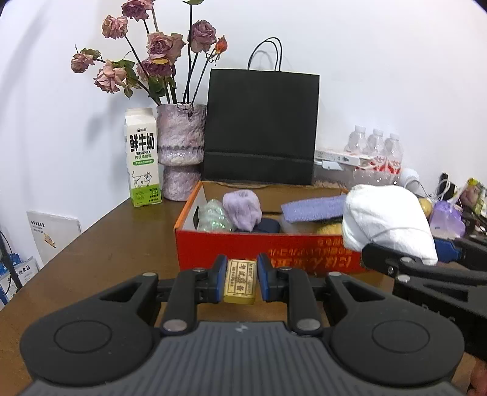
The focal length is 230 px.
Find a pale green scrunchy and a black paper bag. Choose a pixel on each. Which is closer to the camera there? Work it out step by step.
Pale green scrunchy: at (213, 215), depth ≈ 36.9 cm
Black paper bag: at (260, 128), depth ≈ 49.0 cm
Comparison: 36.9 < 49.0
Closer to the camera: pale green scrunchy
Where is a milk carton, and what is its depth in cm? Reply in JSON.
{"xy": [142, 158], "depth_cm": 48.3}
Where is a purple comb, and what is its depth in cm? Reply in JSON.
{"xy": [313, 207], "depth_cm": 36.7}
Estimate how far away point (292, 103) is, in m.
0.46
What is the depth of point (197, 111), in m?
0.49
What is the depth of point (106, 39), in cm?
50.4
